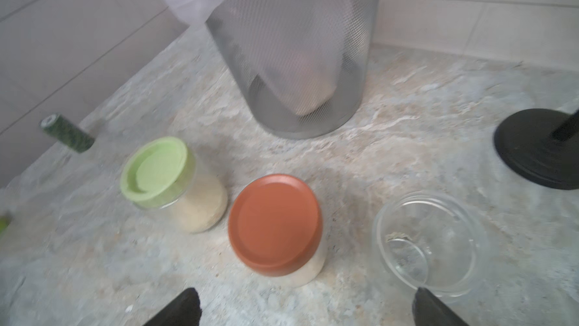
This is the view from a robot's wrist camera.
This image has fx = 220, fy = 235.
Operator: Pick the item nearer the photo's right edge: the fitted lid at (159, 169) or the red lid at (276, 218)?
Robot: The red lid
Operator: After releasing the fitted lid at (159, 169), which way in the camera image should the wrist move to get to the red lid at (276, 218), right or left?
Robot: Right
